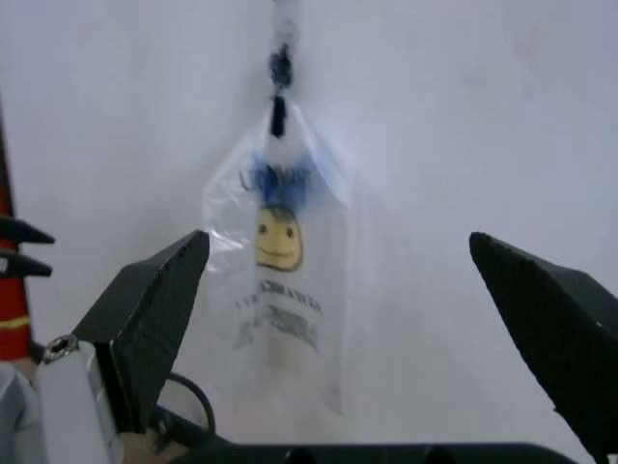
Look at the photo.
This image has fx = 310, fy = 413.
Query: What depth would a depth sensor at the camera report for the point at (x=130, y=113) in centimeters?
Result: 61.4
Query: How far off is the point at (x=424, y=327) from the point at (x=391, y=130) in centimeters?
Result: 22.0
Query: What's the depth to the point at (x=334, y=307) in centimeters?
Result: 44.9
Query: Report the depth value at the point at (x=391, y=130). Measure in centimeters.
Result: 43.6
